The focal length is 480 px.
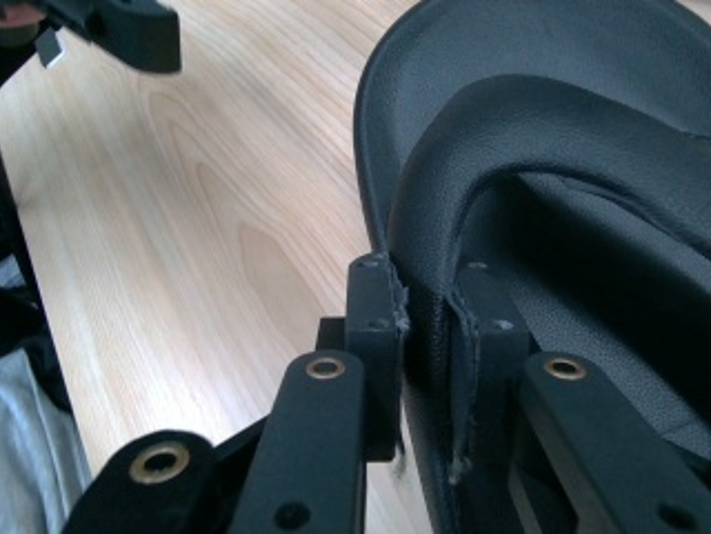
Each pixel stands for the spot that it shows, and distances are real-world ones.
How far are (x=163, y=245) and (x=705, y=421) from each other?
0.252 m

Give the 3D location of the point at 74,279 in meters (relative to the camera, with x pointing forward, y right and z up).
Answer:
(0.292, -0.166, -0.007)

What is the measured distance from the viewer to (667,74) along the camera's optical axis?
0.146m

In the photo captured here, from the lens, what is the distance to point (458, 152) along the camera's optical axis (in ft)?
0.327

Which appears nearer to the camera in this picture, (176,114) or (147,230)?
(147,230)

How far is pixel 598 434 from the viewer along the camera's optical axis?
0.056m

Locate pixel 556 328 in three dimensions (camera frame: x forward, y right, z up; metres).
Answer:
(0.134, 0.057, -0.017)

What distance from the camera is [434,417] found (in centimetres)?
8.6

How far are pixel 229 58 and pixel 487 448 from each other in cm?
30.0

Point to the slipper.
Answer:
(618,167)

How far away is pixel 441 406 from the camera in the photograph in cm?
8.5

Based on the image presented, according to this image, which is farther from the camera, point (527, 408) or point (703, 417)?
point (703, 417)

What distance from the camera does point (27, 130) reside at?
0.384 metres

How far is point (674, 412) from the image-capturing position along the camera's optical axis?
0.122m

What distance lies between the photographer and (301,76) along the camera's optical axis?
10.80 inches

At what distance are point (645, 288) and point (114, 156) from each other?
12.43 inches

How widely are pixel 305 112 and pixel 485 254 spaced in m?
0.159

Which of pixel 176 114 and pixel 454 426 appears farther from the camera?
pixel 176 114
